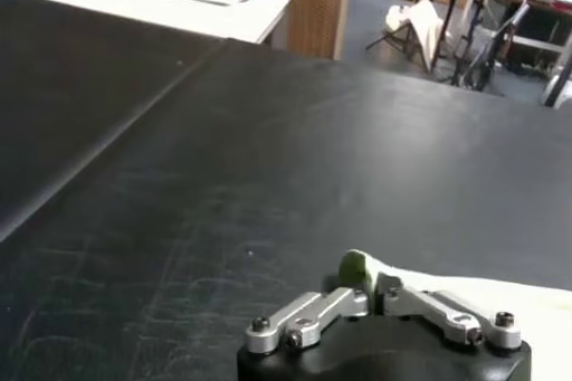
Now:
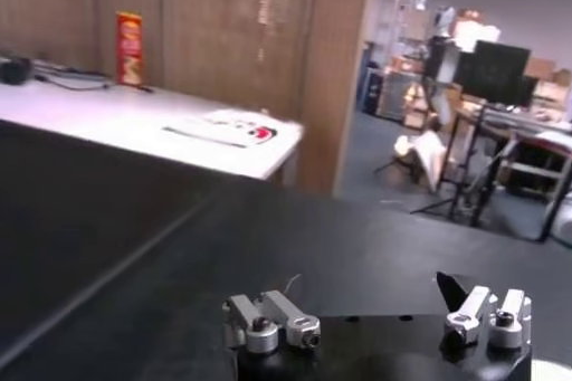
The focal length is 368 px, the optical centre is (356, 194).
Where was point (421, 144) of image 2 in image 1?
[416, 15]
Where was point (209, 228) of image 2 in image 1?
[203, 101]
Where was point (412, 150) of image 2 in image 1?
[406, 22]
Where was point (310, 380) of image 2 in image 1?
on the gripper
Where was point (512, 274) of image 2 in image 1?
[566, 148]
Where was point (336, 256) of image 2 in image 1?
[367, 131]
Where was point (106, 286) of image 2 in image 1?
[79, 178]
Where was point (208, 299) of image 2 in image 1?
[221, 190]
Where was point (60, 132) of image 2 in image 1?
out of view
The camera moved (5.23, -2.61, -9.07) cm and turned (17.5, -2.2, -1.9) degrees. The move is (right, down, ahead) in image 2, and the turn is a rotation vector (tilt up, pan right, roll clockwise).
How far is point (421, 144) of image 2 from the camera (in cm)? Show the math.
Match in image 1: (416, 15)
Lens distortion: small
Without the rotation = (416, 15) rotated by (-17.5, 2.2, 1.9) degrees = (428, 141)
Shift in x = 428 − 421 = 7 px, too small to triangulate
Depth by eye ≈ 328.9 cm
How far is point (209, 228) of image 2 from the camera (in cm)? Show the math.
Match in image 1: (203, 101)
Lens distortion: small
Without the rotation = (203, 101) rotated by (-17.5, 2.2, 1.9) degrees = (225, 211)
Shift in y = 211 − 228 = -17 px
Pixels from centre = 211 − 194 = 17 px
Depth = (focal length × move down − pixels from centre × move ahead) / shift = (368 × (-2.61) − 17 × (-9.07)) / (-17) = (-960.48 − (-154.19)) / (-17) = -806.29 / (-17) = 47.4 cm
